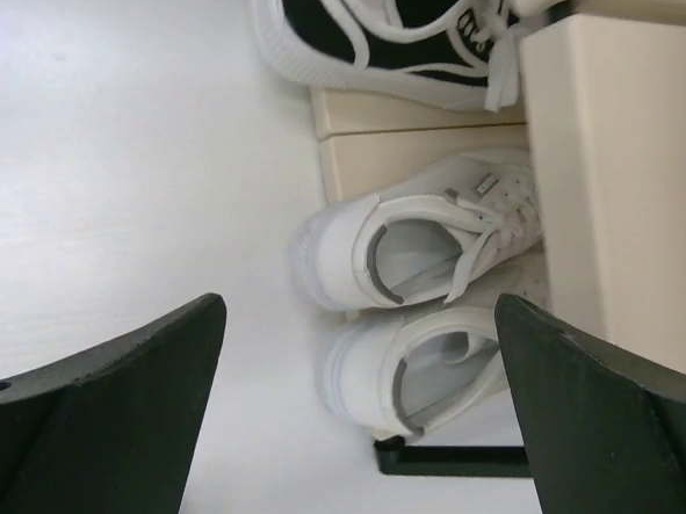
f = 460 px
With the sole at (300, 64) as the reference, the black-and-white sneaker at (421, 48) lies to the right in the picture.
the on-screen vertical direction for getting the sole to the chunky white sneaker at (401, 371) is down
The gripper lines up with the chunky white sneaker at (401, 371) by moving to the right.
The vertical direction in the picture that takes the chunky white sneaker at (401, 371) to the black-and-white sneaker at (421, 48) is up.
